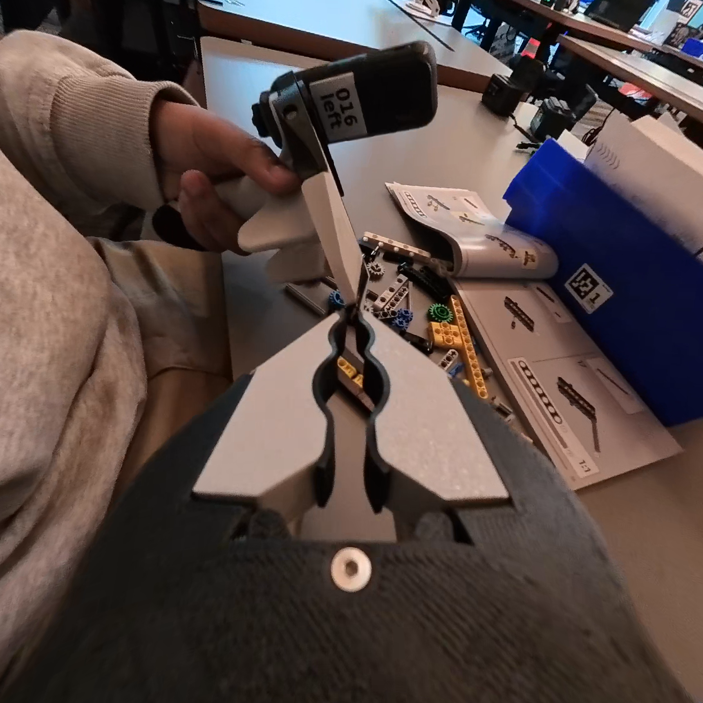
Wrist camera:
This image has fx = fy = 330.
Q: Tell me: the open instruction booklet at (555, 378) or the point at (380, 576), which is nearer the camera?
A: the point at (380, 576)
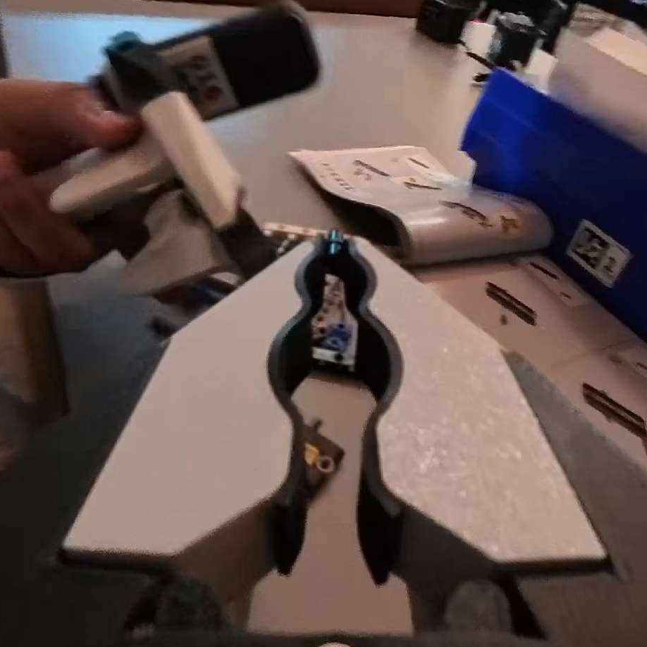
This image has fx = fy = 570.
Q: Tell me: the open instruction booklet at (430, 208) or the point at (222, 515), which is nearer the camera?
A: the point at (222, 515)
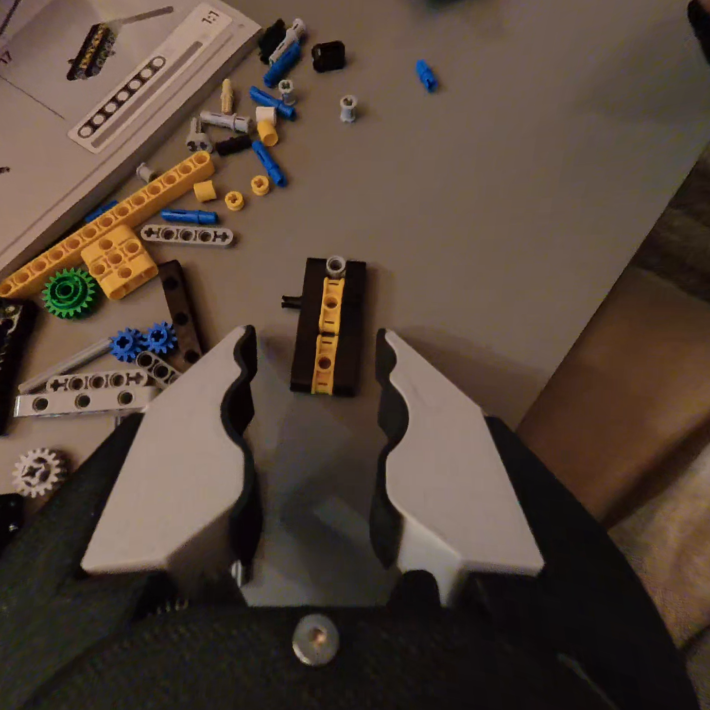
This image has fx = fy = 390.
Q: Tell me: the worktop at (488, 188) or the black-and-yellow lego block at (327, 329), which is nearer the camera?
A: the black-and-yellow lego block
